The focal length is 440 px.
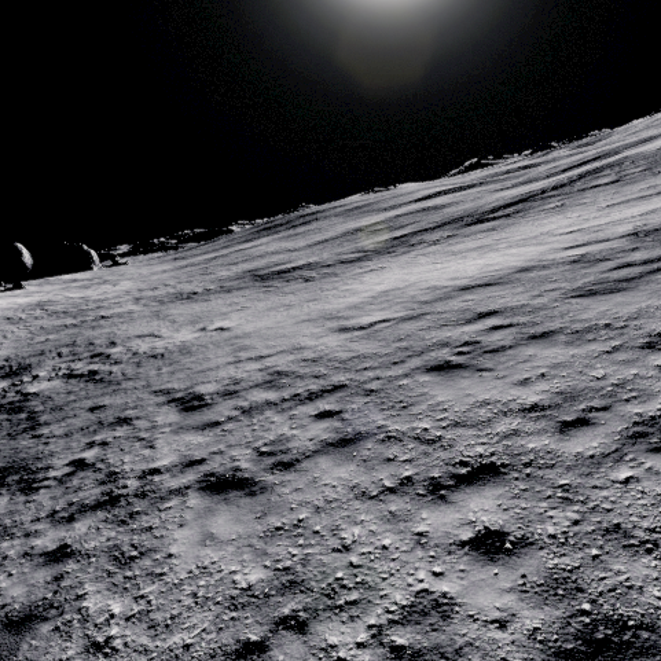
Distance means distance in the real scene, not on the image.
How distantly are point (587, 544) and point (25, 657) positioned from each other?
550 cm

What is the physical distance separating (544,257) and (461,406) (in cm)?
946

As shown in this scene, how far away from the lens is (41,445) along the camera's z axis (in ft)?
37.0

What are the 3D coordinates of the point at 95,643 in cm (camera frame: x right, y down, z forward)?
(-225, 303, 460)

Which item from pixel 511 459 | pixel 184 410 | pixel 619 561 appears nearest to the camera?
pixel 619 561

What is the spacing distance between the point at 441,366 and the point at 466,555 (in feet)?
14.5

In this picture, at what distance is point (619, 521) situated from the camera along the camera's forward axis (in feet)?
12.0

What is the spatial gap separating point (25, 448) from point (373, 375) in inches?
350

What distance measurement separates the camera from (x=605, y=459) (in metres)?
4.40

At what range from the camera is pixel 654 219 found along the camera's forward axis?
44.5ft

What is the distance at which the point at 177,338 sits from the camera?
18702 mm

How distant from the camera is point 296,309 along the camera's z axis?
698 inches

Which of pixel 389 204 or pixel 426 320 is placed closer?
pixel 426 320

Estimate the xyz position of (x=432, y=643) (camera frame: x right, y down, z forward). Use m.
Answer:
(0.77, 2.34, 3.31)

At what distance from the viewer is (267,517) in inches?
218

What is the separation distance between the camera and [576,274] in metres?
10.9

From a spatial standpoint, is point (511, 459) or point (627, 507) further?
point (511, 459)

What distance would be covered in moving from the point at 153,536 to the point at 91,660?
5.35 feet

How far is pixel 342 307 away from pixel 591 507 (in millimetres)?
12232

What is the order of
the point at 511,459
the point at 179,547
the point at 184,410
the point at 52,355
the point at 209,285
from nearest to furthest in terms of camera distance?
1. the point at 511,459
2. the point at 179,547
3. the point at 184,410
4. the point at 52,355
5. the point at 209,285

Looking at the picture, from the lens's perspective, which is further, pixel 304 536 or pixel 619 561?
pixel 304 536

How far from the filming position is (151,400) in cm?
1193

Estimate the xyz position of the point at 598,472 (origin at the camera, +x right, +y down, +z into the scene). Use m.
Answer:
(2.72, 1.43, 4.27)
